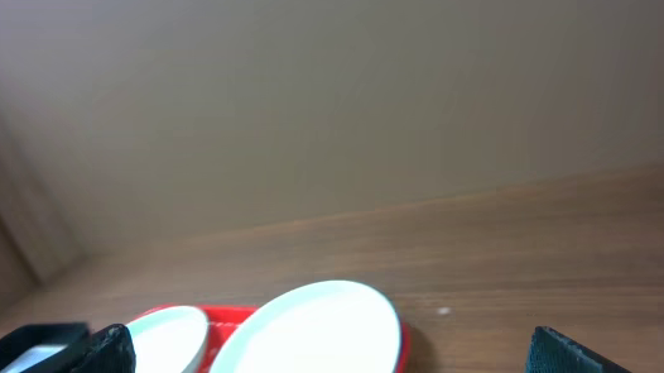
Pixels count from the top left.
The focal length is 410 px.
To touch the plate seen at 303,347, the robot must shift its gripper 0.03m to the left, 0.23m down and 0.23m forward.
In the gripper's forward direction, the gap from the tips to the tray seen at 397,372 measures 0.16m.
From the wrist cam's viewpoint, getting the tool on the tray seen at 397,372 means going down.
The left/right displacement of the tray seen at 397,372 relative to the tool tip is 0.05m to the right.
